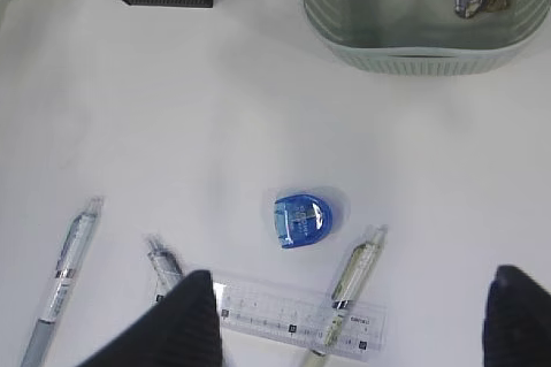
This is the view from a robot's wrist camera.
Tell me whether the ruler seen at column 272, row 314 is left or right of the end effector. Answer: left
